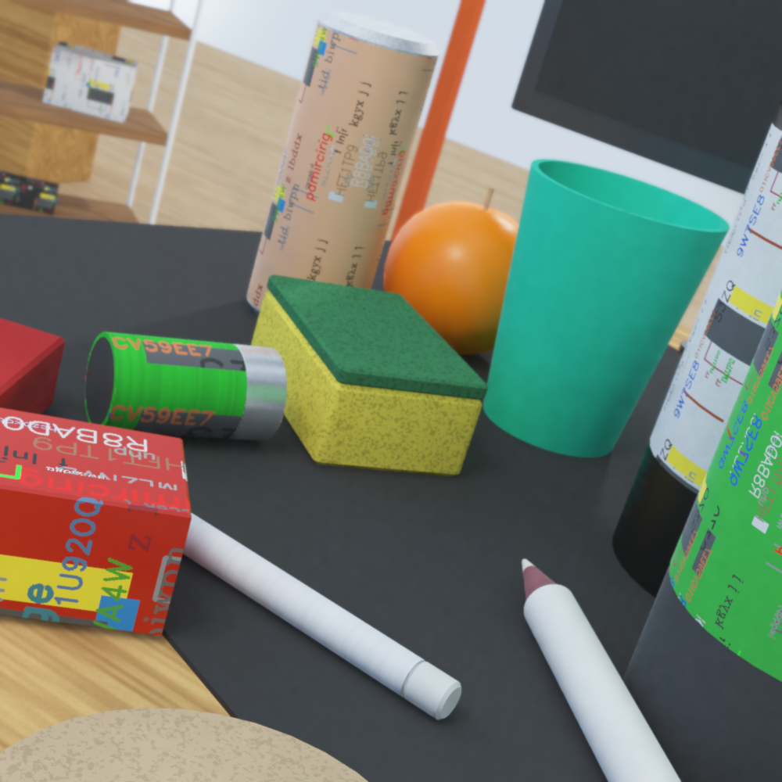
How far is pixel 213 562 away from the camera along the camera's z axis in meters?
0.379

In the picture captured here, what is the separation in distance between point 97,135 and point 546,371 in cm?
300.3

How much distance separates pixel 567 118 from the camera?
24.95 inches

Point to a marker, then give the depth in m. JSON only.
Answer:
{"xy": [323, 620], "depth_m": 0.361}

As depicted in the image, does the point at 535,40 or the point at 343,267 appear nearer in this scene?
the point at 343,267

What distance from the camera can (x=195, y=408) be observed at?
0.445 metres

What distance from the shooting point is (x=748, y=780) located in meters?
0.345

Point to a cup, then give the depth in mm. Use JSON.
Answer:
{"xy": [592, 303], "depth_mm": 517}

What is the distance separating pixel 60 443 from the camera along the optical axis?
351mm

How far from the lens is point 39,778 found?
28.2 centimetres

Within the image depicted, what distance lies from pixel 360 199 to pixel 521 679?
253mm

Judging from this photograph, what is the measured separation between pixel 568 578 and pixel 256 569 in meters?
0.121

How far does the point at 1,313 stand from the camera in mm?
517

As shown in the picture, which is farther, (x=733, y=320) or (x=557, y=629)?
(x=733, y=320)

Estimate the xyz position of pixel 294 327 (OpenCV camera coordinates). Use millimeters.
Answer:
(-36, -24, 503)

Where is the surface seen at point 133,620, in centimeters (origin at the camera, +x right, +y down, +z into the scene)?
(-6.6, 5.9, 34.5)

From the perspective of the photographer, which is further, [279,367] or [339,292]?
[339,292]

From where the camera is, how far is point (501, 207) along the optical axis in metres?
4.520

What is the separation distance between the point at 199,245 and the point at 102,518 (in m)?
0.355
